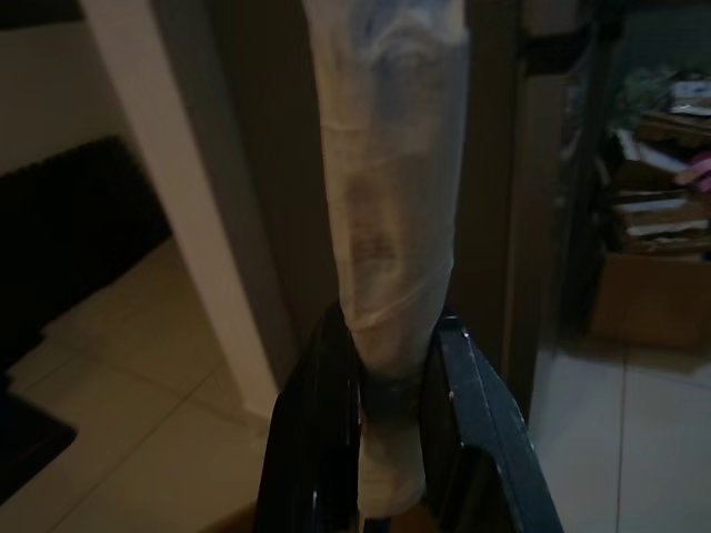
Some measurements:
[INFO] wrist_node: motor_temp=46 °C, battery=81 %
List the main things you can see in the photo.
Pale wrapped object, dark gripper fingers, tiled floor, cardboard box, pile of clutter

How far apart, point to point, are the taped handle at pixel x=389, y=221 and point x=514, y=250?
Estimated: 577 millimetres.

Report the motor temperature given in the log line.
The motor temperature is 46 °C.

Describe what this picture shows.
In a dimly lit room with a tiled floor, a long pale wrapped object is held between dark gripper fingers, with a cardboard box and a pile of clutter off to the right.

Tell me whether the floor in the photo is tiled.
Yes, the floor is covered in light tiles.

